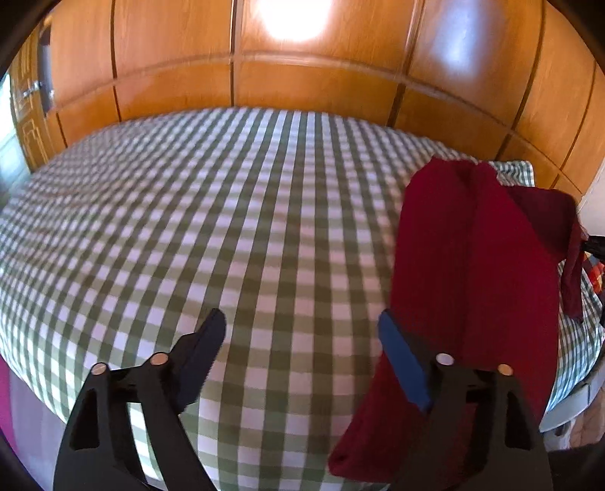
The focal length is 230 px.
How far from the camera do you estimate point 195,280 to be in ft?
0.609

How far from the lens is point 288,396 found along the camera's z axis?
135 millimetres

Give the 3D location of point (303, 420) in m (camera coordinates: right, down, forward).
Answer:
(0.001, 0.112, 0.125)

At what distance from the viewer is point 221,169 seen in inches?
11.36

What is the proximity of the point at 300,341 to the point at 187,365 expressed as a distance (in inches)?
4.14

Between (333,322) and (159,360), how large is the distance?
133 millimetres

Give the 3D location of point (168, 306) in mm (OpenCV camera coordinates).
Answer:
(-111, 44, 167)

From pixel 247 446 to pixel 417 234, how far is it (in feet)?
0.819

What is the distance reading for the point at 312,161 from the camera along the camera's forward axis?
320mm

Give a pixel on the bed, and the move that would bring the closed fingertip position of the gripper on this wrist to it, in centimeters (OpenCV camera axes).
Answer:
[227,226], offset (-7.6, -6.2, 9.6)

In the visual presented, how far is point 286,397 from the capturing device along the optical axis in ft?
0.441

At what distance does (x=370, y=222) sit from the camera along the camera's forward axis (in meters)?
0.255

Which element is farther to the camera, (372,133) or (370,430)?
(372,133)

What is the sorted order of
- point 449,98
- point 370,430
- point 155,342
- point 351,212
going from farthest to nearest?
1. point 449,98
2. point 351,212
3. point 155,342
4. point 370,430

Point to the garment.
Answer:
[472,264]

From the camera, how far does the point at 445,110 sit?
0.441 m

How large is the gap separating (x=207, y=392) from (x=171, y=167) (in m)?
0.305

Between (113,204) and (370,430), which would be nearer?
(370,430)

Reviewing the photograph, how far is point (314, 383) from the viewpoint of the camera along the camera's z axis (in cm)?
14.2
